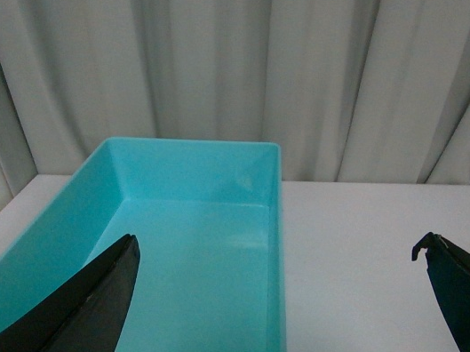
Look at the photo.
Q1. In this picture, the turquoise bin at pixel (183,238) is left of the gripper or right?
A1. left

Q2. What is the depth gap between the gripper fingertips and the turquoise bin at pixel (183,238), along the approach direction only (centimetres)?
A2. approximately 27.3 cm

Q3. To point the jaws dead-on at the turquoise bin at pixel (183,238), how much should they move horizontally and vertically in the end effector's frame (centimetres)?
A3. left: 8.7 cm, down: 24.7 cm

